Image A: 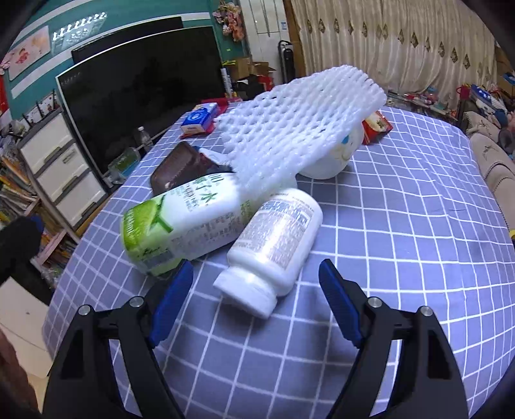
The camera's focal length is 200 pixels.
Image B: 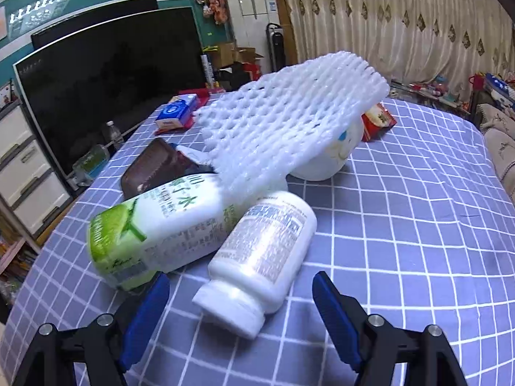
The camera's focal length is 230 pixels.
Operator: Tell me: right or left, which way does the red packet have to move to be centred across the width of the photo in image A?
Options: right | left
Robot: left
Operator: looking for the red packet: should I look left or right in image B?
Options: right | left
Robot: right
